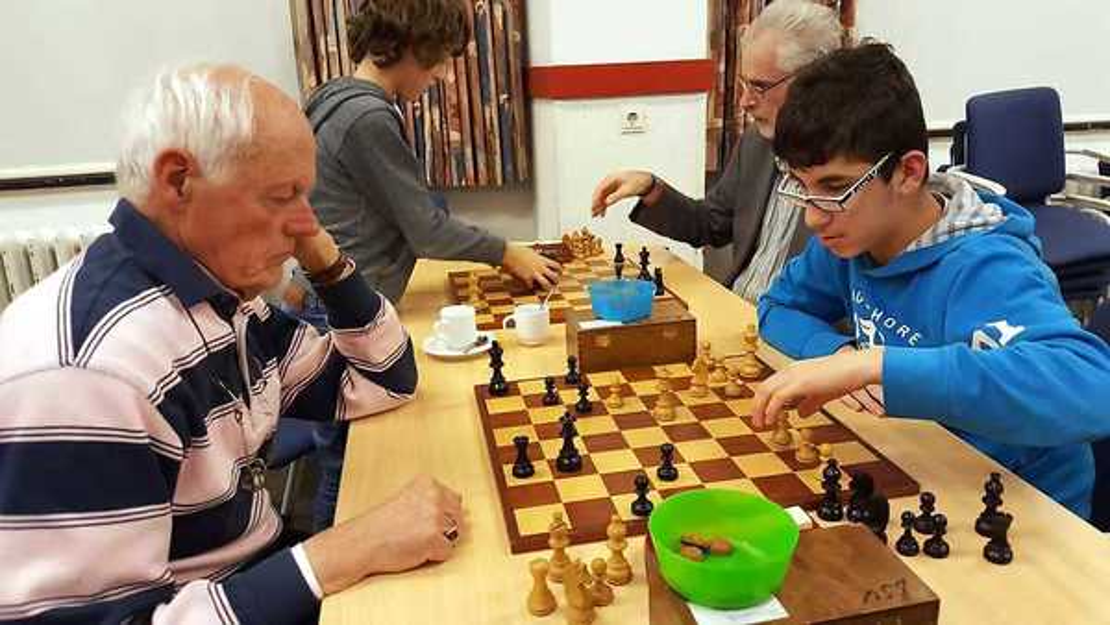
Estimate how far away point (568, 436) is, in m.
1.38
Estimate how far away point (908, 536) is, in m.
1.15
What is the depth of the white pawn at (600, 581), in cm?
107.7
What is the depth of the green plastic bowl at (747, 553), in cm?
96.3
